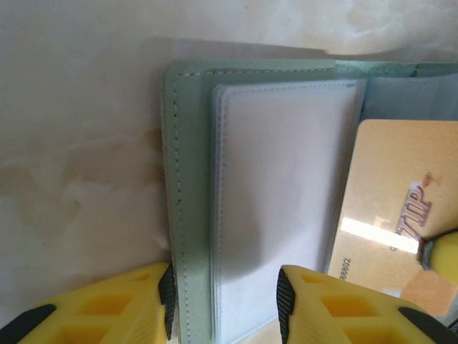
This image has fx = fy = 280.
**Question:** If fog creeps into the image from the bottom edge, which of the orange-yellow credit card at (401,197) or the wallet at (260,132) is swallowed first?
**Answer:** The orange-yellow credit card.

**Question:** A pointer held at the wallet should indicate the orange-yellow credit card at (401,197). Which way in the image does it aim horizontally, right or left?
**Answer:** Right.

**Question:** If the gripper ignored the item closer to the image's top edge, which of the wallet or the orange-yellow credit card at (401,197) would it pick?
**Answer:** The orange-yellow credit card.

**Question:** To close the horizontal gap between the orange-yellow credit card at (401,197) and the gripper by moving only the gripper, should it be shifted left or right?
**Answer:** Right.

